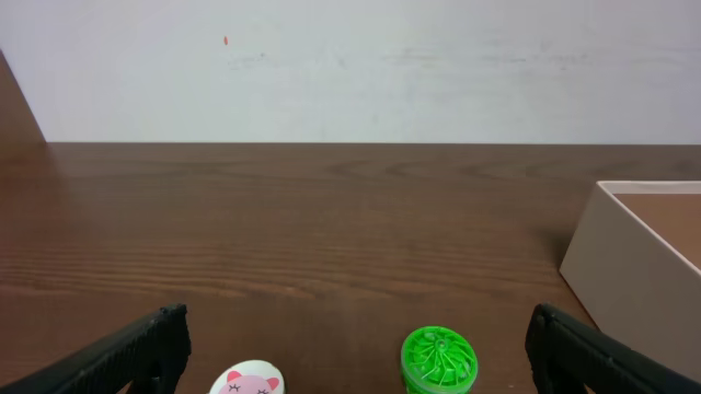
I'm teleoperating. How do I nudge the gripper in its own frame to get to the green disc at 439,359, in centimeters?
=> You'd move 5.9 centimeters to the right, 13.1 centimeters down and 9.6 centimeters forward.
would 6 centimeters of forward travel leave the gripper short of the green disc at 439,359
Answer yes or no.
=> yes
